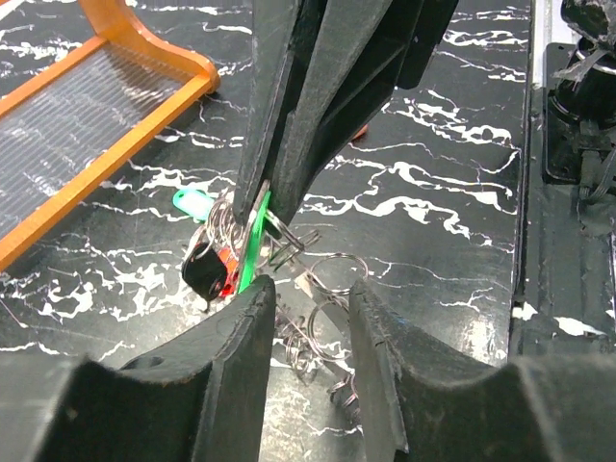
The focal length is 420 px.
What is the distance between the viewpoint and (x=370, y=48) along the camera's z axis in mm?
136

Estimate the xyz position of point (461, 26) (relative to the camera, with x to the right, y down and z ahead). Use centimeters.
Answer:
(18.3, -24.4, 49.1)

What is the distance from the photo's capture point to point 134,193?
1.272ft

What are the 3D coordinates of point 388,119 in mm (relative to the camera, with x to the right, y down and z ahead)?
(80, -110, 413)

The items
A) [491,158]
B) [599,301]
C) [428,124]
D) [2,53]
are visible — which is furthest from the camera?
[2,53]

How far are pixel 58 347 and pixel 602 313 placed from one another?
39.7 centimetres

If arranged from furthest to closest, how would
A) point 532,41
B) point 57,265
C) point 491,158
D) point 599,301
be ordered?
point 532,41 → point 491,158 → point 57,265 → point 599,301

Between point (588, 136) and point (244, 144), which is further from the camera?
point (588, 136)

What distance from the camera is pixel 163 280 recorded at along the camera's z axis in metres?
0.333

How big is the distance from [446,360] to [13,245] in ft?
1.223

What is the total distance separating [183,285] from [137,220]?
0.276ft

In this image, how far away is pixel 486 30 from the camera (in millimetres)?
484

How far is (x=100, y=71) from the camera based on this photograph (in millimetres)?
484

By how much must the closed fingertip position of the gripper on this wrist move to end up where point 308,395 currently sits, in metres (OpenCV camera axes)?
(0.000, 0.090, 0.125)

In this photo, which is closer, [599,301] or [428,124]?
[599,301]

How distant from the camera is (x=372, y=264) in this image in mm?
325

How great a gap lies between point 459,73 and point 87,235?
0.404m

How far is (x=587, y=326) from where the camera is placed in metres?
0.285

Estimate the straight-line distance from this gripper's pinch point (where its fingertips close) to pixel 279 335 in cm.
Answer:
15.3

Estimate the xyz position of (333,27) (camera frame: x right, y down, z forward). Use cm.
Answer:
(0.7, -5.4, 11.0)

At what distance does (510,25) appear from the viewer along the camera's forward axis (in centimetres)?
48.5

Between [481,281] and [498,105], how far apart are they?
202 mm

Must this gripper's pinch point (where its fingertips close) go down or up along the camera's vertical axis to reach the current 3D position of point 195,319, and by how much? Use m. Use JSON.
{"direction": "down", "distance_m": 0.047}

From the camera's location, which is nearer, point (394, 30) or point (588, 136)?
point (394, 30)

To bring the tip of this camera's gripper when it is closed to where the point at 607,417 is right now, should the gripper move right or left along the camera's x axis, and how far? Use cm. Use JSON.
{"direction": "right", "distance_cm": 2.2}

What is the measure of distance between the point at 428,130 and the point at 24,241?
1.211ft

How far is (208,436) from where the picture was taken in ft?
0.202
